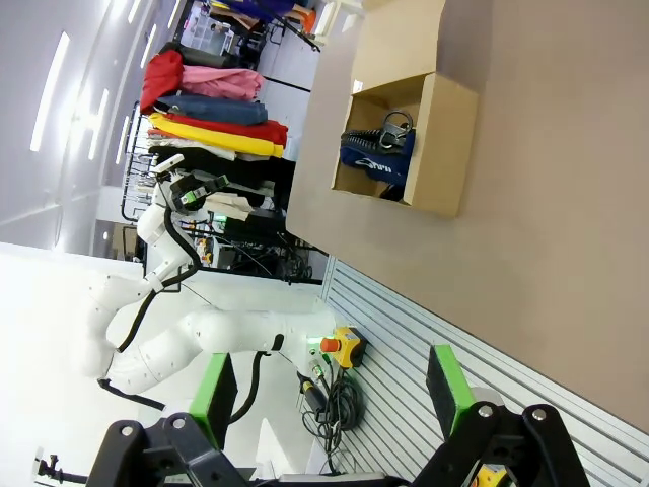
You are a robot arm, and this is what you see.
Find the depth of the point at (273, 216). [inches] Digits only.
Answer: 110.4
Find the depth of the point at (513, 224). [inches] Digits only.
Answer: 15.6
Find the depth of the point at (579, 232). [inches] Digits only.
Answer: 12.4
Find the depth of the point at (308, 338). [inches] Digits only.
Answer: 37.8
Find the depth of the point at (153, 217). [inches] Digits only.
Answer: 33.8
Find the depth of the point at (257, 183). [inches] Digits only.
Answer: 80.8
